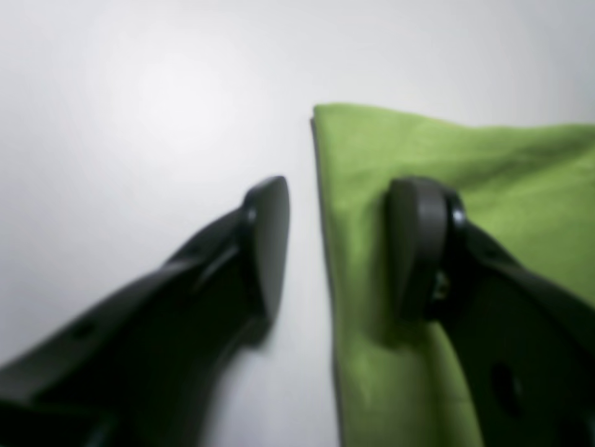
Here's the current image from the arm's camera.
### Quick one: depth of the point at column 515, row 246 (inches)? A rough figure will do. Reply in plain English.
From the viewpoint of this photo, the point at column 515, row 246 is 5in away.

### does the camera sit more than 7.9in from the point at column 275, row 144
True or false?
False

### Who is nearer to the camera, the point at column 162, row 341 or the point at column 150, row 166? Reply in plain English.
Between the point at column 162, row 341 and the point at column 150, row 166, the one more in the foreground is the point at column 162, row 341.

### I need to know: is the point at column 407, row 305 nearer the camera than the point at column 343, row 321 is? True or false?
True

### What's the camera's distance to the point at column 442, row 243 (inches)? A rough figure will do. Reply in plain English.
Along the camera's viewing axis, the point at column 442, row 243 is 3in out.

